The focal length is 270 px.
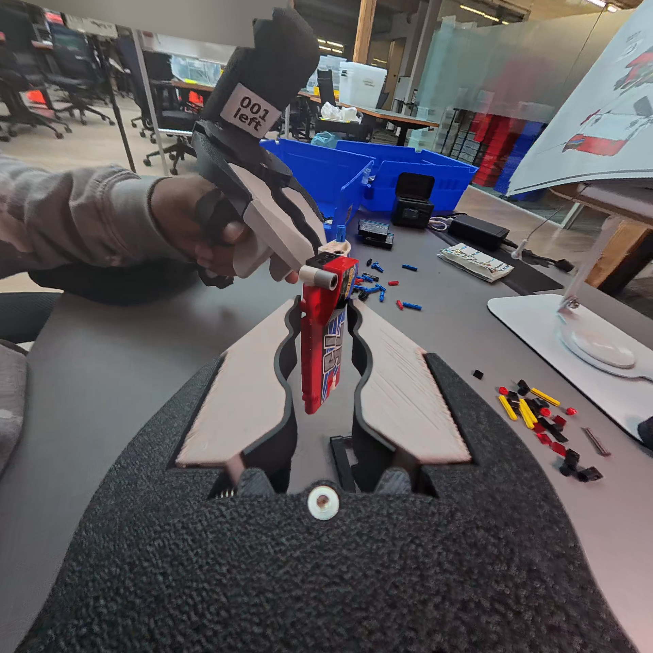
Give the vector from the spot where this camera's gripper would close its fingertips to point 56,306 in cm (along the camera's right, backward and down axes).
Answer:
(-26.3, -11.5, -0.5)

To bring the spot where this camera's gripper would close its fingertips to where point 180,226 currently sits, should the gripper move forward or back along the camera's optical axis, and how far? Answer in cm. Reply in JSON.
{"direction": "forward", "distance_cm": 8.4}

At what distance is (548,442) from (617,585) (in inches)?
3.41

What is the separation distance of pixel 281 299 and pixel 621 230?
2.664 metres

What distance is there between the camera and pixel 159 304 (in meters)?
0.289

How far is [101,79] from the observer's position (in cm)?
385.5

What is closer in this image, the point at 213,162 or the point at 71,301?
the point at 213,162

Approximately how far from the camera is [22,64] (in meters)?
2.816

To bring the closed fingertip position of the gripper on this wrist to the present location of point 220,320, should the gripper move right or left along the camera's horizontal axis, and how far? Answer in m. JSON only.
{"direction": "left", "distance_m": 0.110}

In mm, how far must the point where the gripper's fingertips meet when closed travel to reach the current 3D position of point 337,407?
110

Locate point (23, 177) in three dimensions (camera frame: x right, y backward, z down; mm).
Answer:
(-273, -247, -135)

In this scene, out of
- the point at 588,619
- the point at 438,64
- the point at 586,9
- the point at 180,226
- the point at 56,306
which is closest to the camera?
the point at 588,619

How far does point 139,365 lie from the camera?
0.753 feet

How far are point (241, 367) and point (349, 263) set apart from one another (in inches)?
2.87

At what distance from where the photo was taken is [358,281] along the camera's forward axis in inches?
14.77

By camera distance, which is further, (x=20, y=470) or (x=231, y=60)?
(x=231, y=60)

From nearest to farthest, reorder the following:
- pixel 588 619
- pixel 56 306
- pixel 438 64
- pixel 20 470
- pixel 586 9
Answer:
pixel 588 619 < pixel 20 470 < pixel 56 306 < pixel 586 9 < pixel 438 64

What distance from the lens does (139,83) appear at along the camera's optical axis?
7.926 ft

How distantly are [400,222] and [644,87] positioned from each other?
35.1 centimetres

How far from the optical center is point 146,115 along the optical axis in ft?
8.317

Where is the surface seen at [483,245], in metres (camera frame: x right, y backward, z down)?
(0.318, -0.554, -0.164)

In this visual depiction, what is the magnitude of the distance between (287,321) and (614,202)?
1.117 ft

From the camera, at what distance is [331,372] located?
160mm

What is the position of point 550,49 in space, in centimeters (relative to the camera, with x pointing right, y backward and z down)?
(268.6, -329.1, -333.2)

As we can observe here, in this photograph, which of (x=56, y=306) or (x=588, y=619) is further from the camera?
(x=56, y=306)

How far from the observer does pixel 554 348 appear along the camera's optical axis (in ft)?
1.049

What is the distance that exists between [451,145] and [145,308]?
612.2 cm
